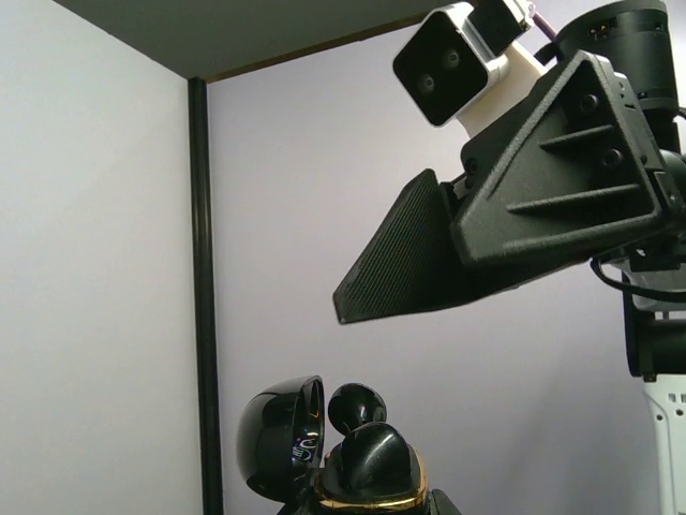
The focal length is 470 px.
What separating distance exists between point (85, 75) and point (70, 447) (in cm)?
57.6

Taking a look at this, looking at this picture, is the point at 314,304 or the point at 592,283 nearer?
the point at 592,283

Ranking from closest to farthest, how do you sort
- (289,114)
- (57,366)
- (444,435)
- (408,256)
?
(408,256) < (57,366) < (444,435) < (289,114)

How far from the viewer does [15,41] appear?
26.76 inches

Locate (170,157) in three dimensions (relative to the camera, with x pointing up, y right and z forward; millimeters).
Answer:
(196, -335, 933)

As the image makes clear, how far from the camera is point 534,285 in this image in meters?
0.719

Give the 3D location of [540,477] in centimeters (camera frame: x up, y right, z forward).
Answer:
(-34.2, 30.7, 69.9)

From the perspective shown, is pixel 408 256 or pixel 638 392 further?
pixel 638 392

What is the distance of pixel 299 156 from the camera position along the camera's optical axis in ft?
3.010

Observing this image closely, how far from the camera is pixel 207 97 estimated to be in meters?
1.018

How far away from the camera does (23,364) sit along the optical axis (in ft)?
2.145

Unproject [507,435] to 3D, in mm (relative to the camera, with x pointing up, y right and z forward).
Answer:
(-283, 263, 724)

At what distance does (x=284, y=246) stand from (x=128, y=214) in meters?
0.278

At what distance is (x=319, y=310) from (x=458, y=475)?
370mm

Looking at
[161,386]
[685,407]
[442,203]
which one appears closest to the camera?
[442,203]

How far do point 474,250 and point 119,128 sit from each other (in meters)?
0.851

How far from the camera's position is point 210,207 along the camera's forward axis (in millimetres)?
994

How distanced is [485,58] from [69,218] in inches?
28.09

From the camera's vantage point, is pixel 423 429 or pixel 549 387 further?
pixel 423 429

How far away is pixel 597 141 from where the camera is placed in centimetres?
15.2

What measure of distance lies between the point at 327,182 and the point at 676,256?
65.1 cm

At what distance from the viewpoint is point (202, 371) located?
947 mm

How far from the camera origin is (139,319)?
2.740 ft
